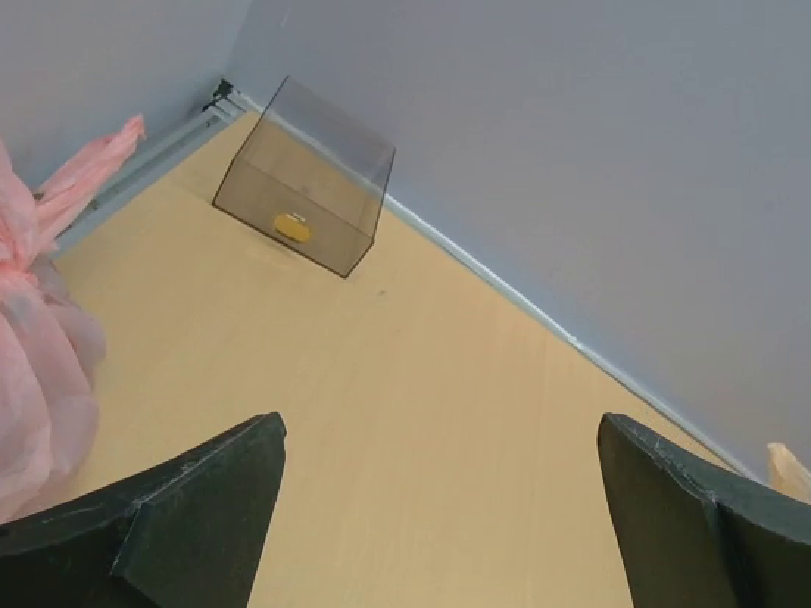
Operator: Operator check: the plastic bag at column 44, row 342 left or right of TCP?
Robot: left
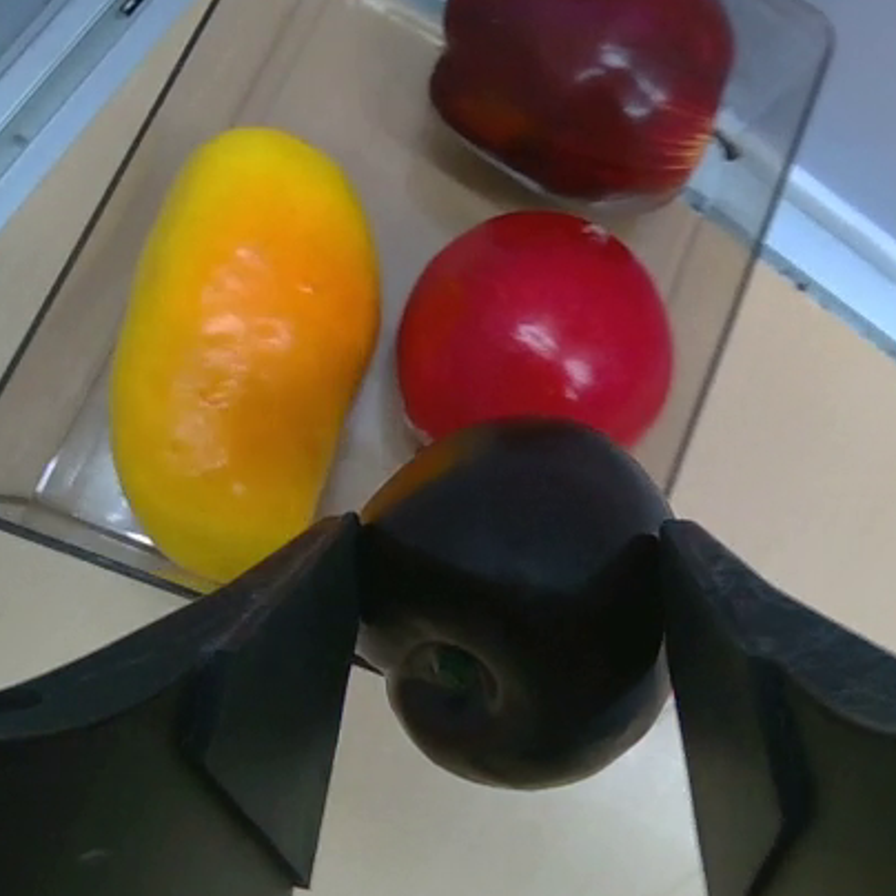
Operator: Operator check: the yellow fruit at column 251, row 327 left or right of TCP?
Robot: left
